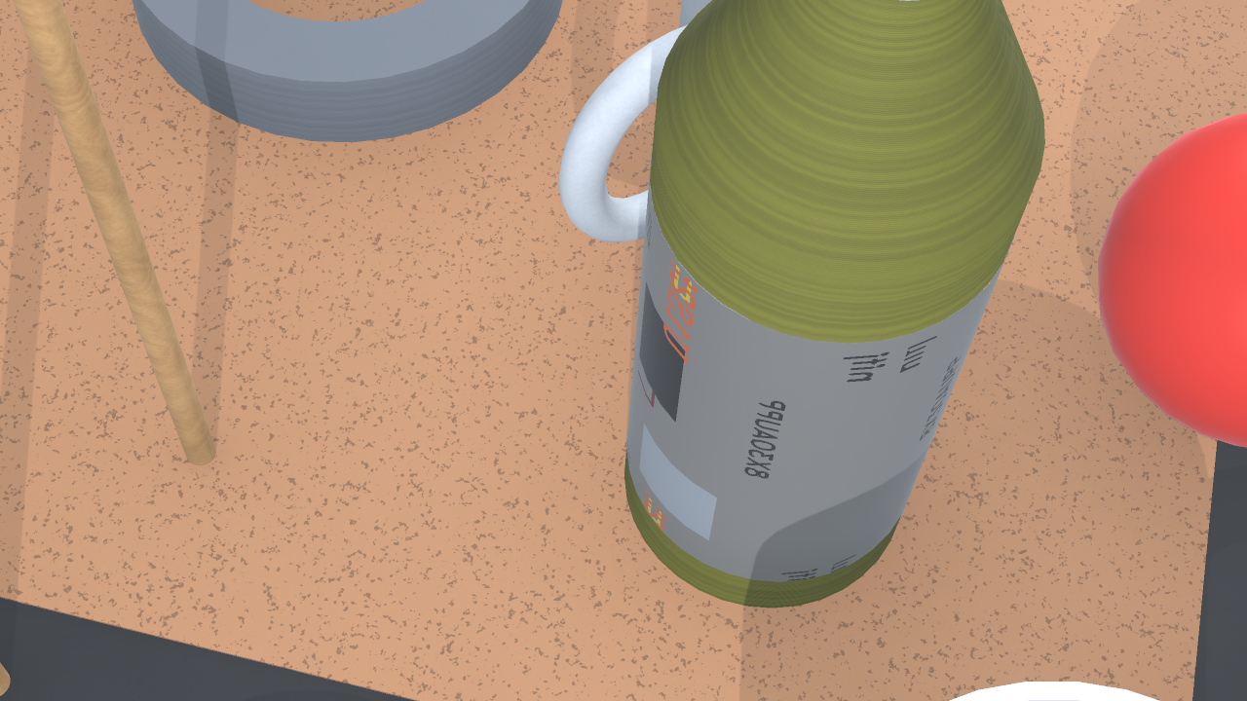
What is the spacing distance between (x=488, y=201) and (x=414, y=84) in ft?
0.107

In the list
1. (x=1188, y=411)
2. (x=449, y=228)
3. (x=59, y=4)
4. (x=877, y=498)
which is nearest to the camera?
(x=59, y=4)

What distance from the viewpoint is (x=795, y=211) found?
27.9 cm

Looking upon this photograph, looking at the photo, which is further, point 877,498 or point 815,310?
point 877,498

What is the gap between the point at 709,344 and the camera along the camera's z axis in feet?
1.038

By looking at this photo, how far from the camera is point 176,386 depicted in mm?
381

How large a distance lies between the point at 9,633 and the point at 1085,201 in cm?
26.7

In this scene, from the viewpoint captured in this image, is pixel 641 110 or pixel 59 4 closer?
pixel 59 4

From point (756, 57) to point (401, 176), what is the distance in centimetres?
19.3

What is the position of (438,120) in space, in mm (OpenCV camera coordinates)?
(-45, -56, 458)

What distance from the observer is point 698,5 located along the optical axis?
38.1 centimetres

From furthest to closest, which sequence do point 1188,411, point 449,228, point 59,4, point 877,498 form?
point 449,228, point 1188,411, point 877,498, point 59,4

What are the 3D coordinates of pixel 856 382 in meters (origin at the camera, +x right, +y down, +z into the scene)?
(0.039, 0.005, 0.312)

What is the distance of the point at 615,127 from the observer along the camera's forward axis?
374mm

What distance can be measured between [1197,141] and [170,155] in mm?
237

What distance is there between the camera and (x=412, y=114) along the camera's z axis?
0.452m

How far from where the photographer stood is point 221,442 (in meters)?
0.416

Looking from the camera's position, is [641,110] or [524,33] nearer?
[641,110]

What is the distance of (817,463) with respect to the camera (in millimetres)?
339

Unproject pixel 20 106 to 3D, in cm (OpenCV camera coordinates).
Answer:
(-14.7, -6.0, 45.8)

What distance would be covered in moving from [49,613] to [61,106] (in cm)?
13.9

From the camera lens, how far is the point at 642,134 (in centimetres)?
46.1

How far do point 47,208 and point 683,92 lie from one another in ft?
0.695
